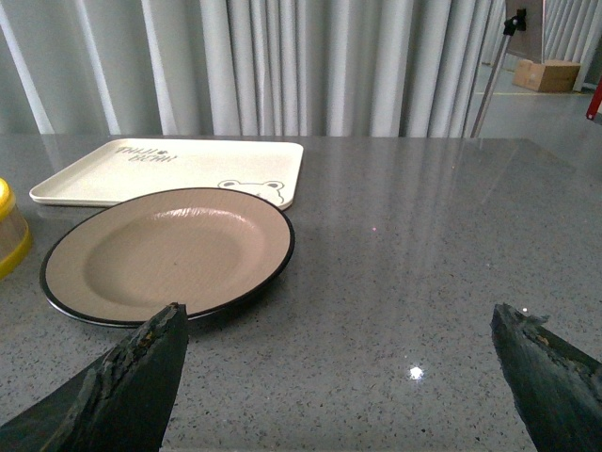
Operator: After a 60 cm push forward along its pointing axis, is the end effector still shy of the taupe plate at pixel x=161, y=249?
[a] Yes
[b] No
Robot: [b]
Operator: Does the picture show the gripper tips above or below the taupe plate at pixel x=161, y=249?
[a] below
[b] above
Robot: [a]
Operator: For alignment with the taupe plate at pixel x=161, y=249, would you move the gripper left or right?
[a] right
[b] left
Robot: [b]
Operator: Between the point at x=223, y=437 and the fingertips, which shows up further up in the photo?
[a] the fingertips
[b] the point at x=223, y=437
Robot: [a]
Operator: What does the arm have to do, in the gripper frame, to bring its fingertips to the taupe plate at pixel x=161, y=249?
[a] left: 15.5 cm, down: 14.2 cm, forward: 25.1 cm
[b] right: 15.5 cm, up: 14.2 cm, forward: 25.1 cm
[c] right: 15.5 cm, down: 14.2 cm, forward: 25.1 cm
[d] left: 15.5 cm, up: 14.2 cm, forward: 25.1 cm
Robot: [a]
